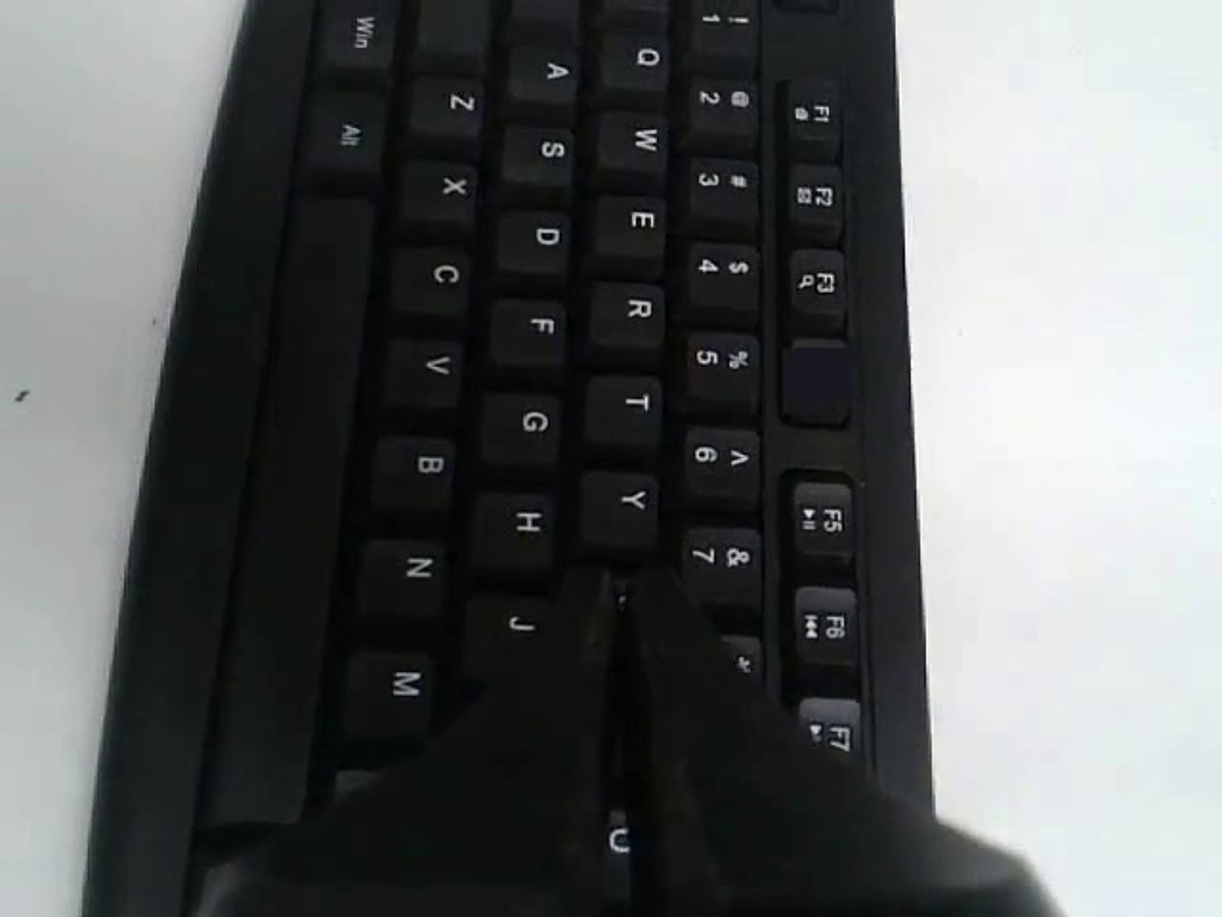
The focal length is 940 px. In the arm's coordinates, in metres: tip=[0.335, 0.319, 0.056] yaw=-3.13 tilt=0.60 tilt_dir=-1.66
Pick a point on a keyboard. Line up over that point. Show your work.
Keyboard: at (541, 295)
Where the gripper would land: (594, 673)
Gap right in the image ≈ -0.011 m
Gap up in the image ≈ 0.071 m
Image right, in the arm's axes = (cos(yaw), sin(yaw)) = (cos(-3.13), sin(-3.13)) = (-1.000, -0.012)
Image up, in the arm's axes = (-sin(yaw), cos(yaw)) = (0.012, -1.000)
Move = gap right × image right + gap up × image up = -0.011 × (-1.000, -0.012) + 0.071 × (0.012, -1.000) = (0.012, -0.071) m
Target = tip + move = (0.335, 0.319) + (0.012, -0.071) = (0.347, 0.248) m
Distance to move = √(0.012² + (-0.071)²) = 0.072 m
Lined up already (within 0.02 m)? 0.072 ≥ 0.02, so no
